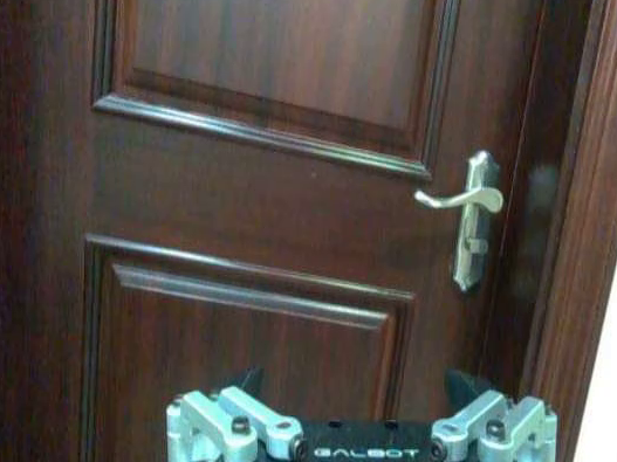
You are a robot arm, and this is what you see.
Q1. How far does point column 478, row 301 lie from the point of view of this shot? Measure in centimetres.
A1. 54.8 centimetres

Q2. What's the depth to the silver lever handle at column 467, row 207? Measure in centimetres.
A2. 52.0 centimetres

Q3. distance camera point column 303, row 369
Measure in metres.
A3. 0.561 metres

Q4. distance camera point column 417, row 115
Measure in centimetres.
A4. 52.3 centimetres

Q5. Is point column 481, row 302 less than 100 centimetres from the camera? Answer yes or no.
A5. yes

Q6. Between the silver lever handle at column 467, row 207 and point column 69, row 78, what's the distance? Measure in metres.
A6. 0.540 metres

